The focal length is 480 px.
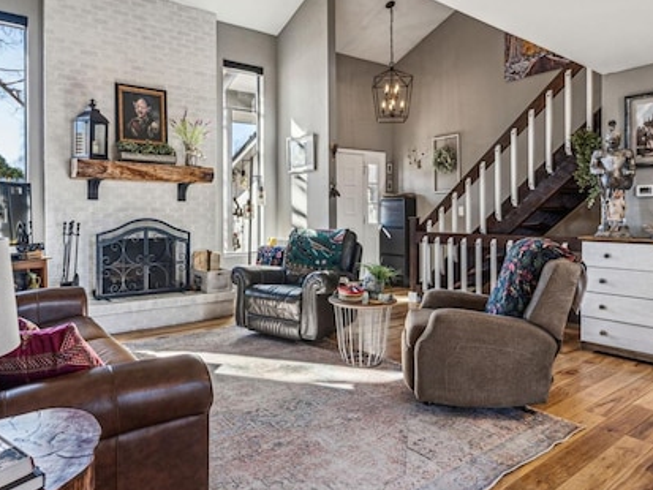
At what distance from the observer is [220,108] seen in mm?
5973

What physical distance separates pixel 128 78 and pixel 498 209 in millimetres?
4266

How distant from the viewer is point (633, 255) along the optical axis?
386 centimetres

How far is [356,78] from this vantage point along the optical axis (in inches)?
299

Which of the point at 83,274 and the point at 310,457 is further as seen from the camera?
the point at 83,274

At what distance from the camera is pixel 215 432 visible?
101 inches

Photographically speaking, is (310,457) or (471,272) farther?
(471,272)

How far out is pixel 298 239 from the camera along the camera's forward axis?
15.4 feet

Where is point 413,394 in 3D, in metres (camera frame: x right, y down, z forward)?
(0.53, 0.92, 3.10)

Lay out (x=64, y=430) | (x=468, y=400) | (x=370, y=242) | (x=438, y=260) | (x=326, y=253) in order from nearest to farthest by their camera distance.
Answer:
(x=64, y=430) < (x=468, y=400) < (x=326, y=253) < (x=438, y=260) < (x=370, y=242)

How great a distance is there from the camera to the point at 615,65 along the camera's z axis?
13.5ft

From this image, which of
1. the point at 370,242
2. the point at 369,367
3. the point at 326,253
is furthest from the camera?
the point at 370,242

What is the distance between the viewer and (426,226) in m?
5.93

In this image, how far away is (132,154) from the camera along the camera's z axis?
16.0ft

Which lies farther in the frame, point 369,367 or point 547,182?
point 547,182

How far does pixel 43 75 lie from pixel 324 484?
457 centimetres

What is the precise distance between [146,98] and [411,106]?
14.4 feet

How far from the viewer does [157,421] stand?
63.9 inches

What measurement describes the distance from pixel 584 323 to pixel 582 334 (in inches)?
3.7

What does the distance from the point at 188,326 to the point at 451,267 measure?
2.86 metres

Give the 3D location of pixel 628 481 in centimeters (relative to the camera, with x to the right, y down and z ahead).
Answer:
(129, 101, 224)

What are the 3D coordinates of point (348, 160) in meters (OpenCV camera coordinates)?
(0.32, -1.30, 7.37)

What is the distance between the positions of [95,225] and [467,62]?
5.56 m
